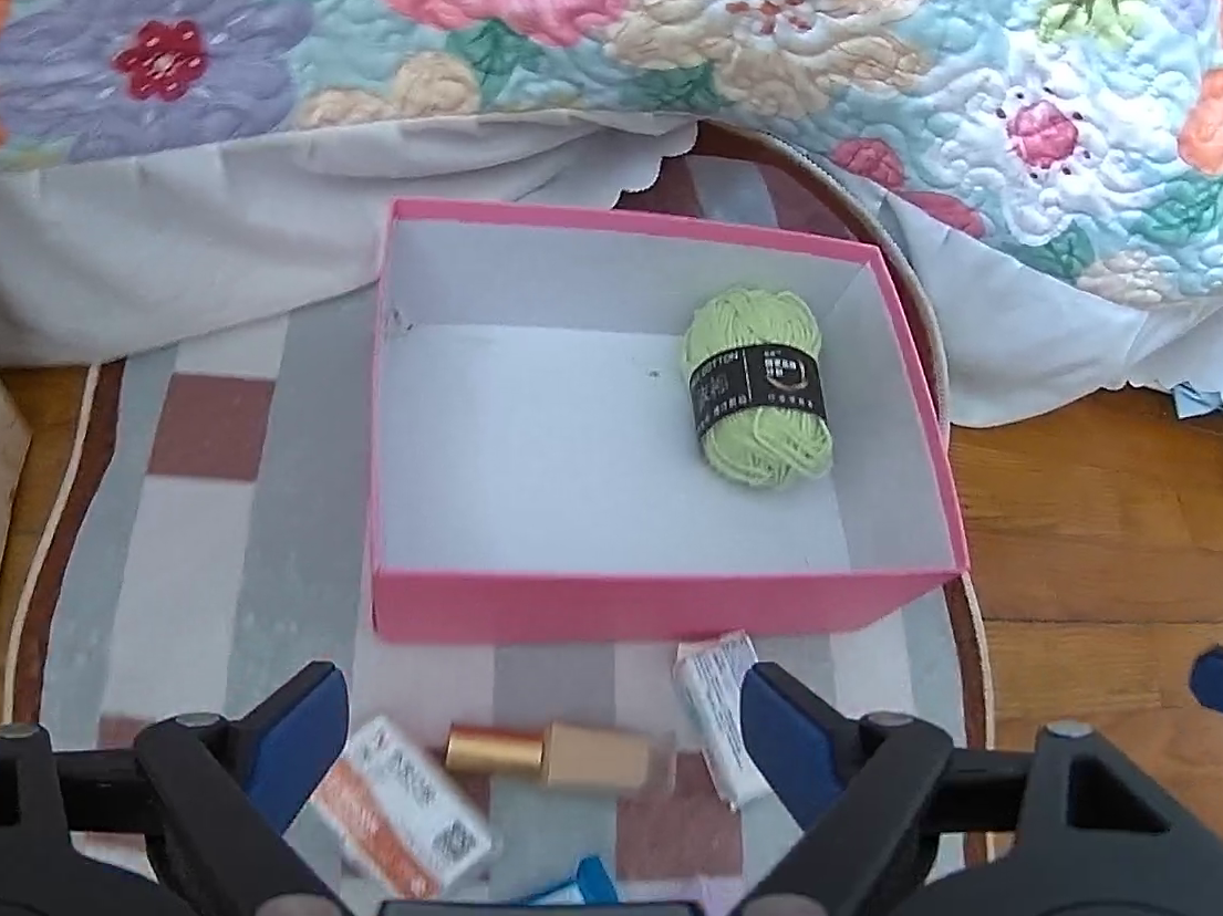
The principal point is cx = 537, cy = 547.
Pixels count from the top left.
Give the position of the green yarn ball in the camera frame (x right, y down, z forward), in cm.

(11.8, -4.3, 42.4)

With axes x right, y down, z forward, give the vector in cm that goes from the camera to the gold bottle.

(0.8, 12.4, 36.4)

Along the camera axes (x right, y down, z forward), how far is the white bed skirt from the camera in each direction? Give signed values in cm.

(-19.9, -13.2, 41.4)

